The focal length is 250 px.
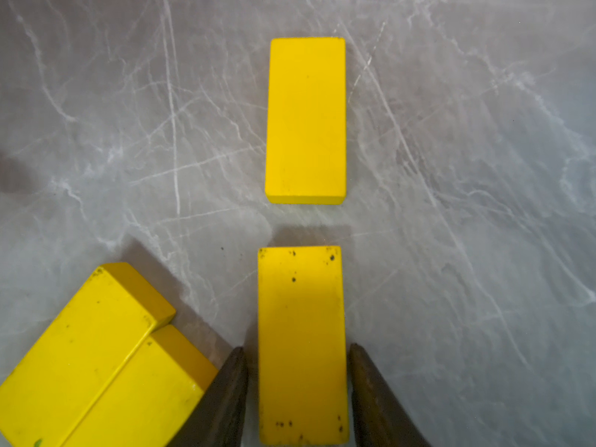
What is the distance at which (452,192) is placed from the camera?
4.18 inches

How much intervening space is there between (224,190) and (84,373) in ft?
0.26

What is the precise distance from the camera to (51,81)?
11.9 cm

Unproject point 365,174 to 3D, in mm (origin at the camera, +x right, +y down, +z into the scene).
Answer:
(29, -20, 108)

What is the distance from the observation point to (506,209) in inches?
4.11

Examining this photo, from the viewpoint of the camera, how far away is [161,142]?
0.11 metres

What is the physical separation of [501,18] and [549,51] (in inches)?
0.99

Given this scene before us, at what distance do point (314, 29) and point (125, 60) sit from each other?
9.2 cm

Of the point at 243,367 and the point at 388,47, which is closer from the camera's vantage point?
the point at 243,367

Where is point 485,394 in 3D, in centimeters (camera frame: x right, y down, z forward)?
(7.2, 6.1, 9.7)

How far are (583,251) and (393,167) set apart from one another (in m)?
0.08

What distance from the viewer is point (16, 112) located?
12.0cm

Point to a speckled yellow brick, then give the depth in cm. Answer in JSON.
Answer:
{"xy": [300, 340], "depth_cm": 9.1}

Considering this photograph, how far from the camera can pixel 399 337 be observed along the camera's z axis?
0.329 feet

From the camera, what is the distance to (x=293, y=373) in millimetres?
90

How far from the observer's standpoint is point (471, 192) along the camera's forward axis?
0.11m
